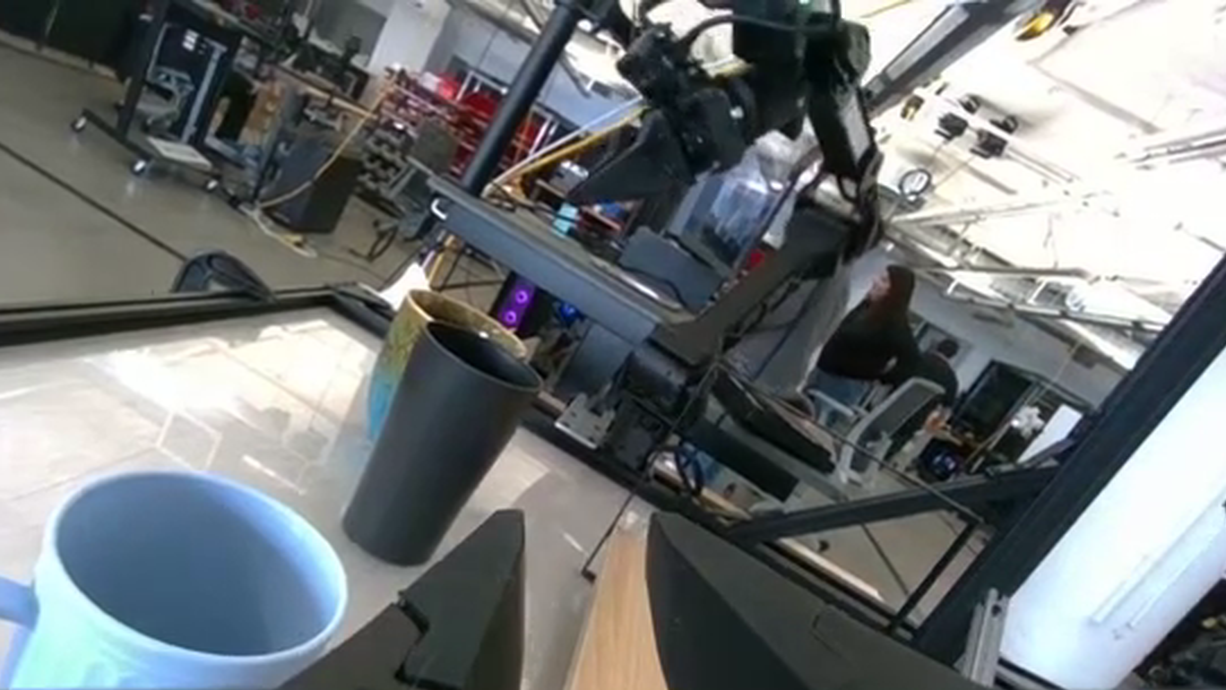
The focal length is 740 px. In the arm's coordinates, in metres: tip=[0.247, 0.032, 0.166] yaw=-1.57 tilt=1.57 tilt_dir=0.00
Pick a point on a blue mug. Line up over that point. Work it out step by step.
Blue mug: pixel (191, 591)
Going straight down, the gripper lands: below the image
Offset right in the image ≈ -0.063 m
Offset up in the image ≈ 0.084 m
Image right, in the arm's axes = (cos(yaw), sin(yaw)) = (cos(-1.57), sin(-1.57)) = (0.001, -1.000)
Image up, in the arm's axes = (-sin(yaw), cos(yaw)) = (1.000, 0.001)
Move = offset right × image right + offset up × image up = -0.063 × (0.001, -1.000) + 0.084 × (1.000, 0.001) = (0.084, 0.063) m
Goal = tip + move = (0.247, 0.032) + (0.084, 0.063) = (0.331, 0.095) m
Length of the move = √(0.084² + 0.063²) = 0.105 m
Already lined up (within 0.02 m)? 0.105 ≥ 0.02, so no
